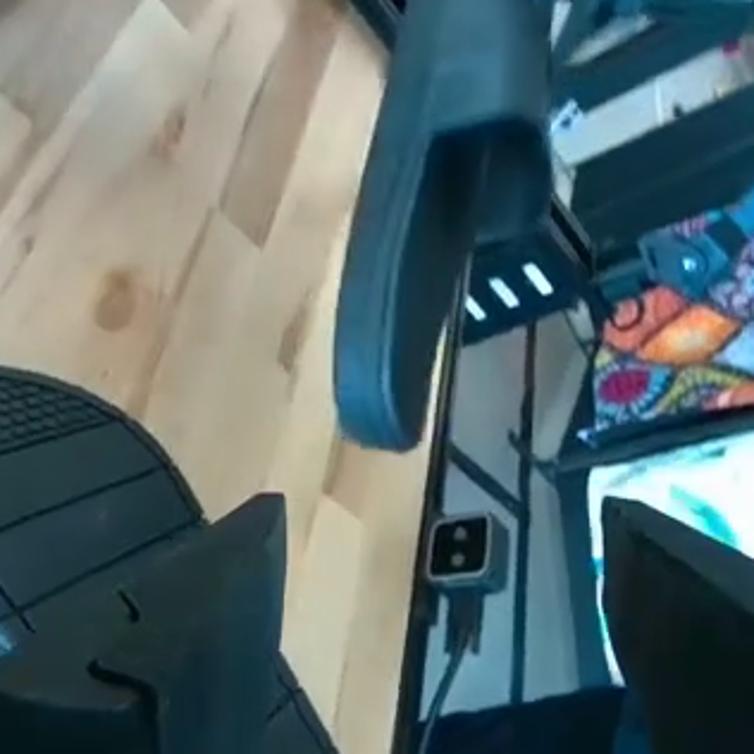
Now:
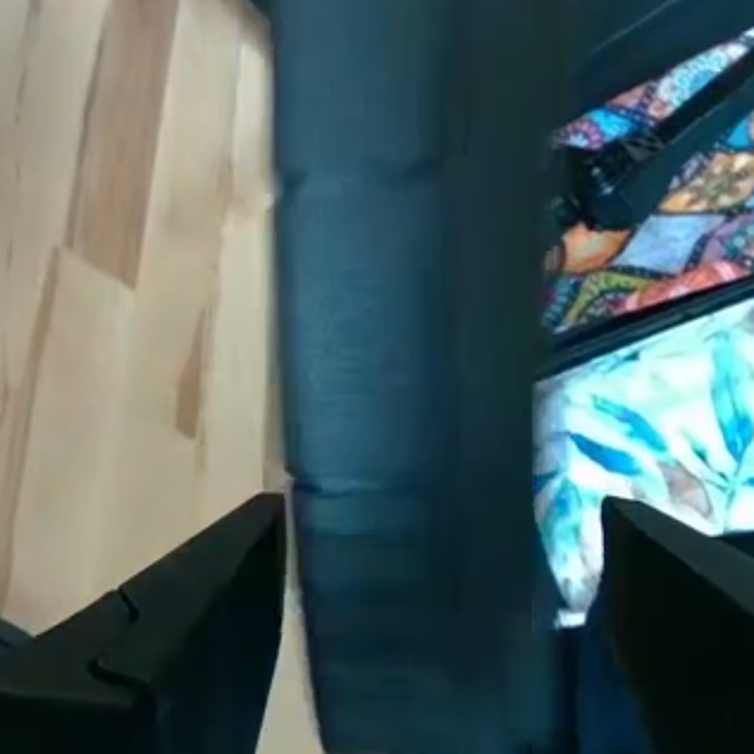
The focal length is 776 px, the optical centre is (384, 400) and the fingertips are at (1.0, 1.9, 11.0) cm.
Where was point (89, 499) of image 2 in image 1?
[204, 389]
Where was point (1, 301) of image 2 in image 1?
[167, 234]
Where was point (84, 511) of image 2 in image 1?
[200, 396]
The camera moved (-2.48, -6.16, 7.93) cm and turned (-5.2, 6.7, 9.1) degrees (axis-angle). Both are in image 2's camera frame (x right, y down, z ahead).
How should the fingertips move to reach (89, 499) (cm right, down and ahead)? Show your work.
Match in image 1: (204, 389)
Lens distortion: small
With the camera's turn undone = (204, 389) rotated by (5.2, -6.7, -9.1) degrees = (100, 354)
Disparity in y = 354 - 499 = -145 px
Pixels from centre = 354 - 400 = -46 px
Depth = (focal length * move down - pixels from centre * move ahead) / disparity = (776 * (-6.16) - (-46) * 7.93) / (-145) = (-4780.16 - (-364.78)) / (-145) = -4415.38 / (-145) = 30.5 cm
Right of the camera = (x - centre x) * depth / focal length = (89 - 384) * 30.5 / 776 = -11.6 cm
Down from the camera = (y - centre y) * depth / focal length = (499 - 400) * 30.5 / 776 = 3.9 cm
From the fingertips = (right, down, depth) - fingertips = (-11.6, 3.9, 30.5) - (1.0, 1.9, 11.0) = (-12.6, 2.0, 19.5) cm
Between the fingers? no
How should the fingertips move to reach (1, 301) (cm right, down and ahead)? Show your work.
Match in image 1: (167, 234)
Lens distortion: small
With the camera's turn undone = (167, 234) rotated by (5.2, -6.7, -9.1) degrees = (28, 197)
Disparity in y = 197 - 301 = -104 px
Pixels from centre = 197 - 400 = -203 px
Depth = (focal length * move down - pixels from centre * move ahead) / disparity = (776 * (-6.16) - (-203) * 7.93) / (-104) = (-4780.16 - (-1609.79)) / (-104) = -3170.37 / (-104) = 30.5 cm
Right of the camera = (x - centre x) * depth / focal length = (1 - 384) * 30.5 / 776 = -15.1 cm
Down from the camera = (y - centre y) * depth / focal length = (301 - 400) * 30.5 / 776 = -3.9 cm
From the fingertips = (right, down, depth) - fingertips = (-15.1, -3.9, 30.5) - (1.0, 1.9, 11.0) = (-16.1, -5.8, 19.5) cm
Between the fingers? no
